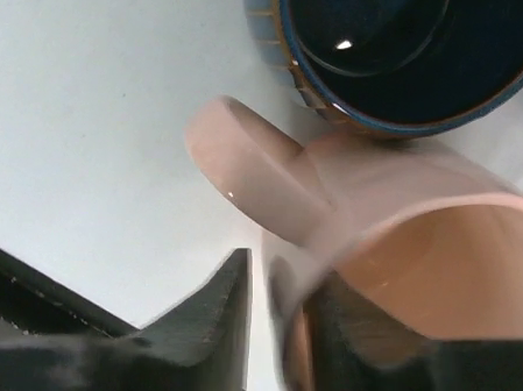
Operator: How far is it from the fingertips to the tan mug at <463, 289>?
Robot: 78 mm
